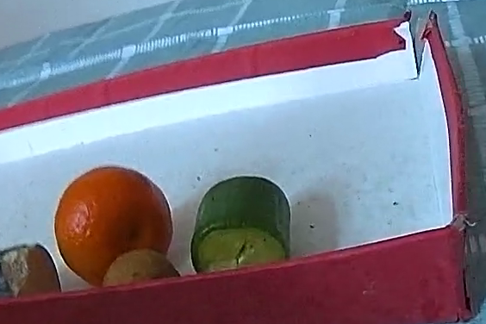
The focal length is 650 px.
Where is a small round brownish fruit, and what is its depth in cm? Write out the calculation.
Position in the image: (146, 257)
Opposite edges: (106, 270), (170, 261)
Size in the image = √((170 - 106)² + (270 - 261)²) = 65 px
Physical size ≈ 2.1 cm
Distance from the camera = focal length · physical size / size in the image = 650 · 2.1 / 65 = 21.0 cm
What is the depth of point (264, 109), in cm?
32.5
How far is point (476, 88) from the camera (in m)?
0.310
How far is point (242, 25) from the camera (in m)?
0.483
